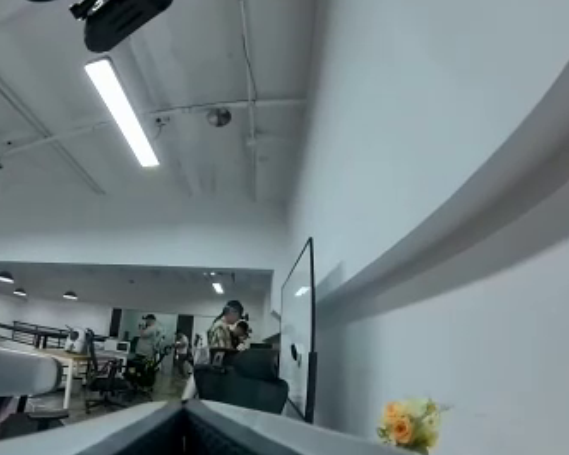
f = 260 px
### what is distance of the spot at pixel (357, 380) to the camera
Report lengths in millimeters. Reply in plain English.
The spot at pixel (357, 380) sits 1284 millimeters from the camera.

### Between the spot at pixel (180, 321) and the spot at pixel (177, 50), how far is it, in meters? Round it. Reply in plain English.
The Euclidean distance from the spot at pixel (177, 50) to the spot at pixel (180, 321) measures 3.88 meters.

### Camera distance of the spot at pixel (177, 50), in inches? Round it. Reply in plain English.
The spot at pixel (177, 50) appears at a camera distance of 65 inches.

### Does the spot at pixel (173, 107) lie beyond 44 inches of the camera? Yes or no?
Yes

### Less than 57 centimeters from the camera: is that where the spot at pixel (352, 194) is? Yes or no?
No

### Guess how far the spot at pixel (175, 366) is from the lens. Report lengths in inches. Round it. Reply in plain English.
The spot at pixel (175, 366) appears at a camera distance of 148 inches.

